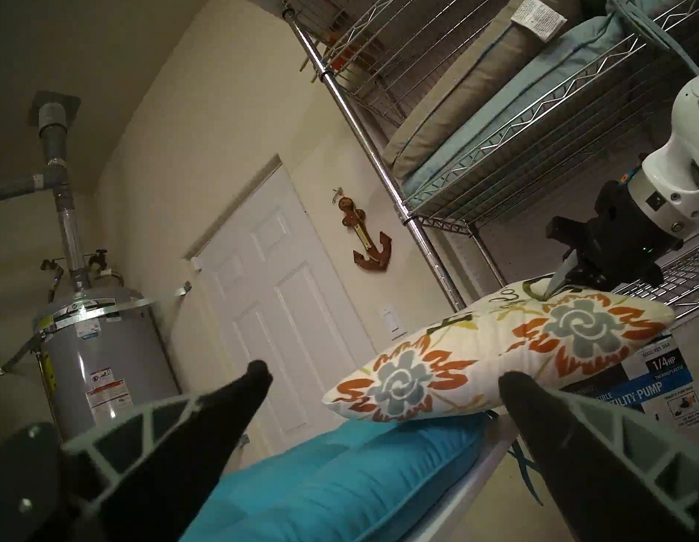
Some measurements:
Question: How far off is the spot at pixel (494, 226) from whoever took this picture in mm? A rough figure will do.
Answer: 1144 mm

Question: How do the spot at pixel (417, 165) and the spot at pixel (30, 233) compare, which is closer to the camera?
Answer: the spot at pixel (417, 165)

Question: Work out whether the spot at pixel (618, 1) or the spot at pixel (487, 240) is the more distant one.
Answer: the spot at pixel (487, 240)

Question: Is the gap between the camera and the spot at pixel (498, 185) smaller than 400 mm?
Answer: no

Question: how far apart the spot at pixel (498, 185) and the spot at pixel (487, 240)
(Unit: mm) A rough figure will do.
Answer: 399 mm

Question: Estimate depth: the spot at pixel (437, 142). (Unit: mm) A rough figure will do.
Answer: 685 mm

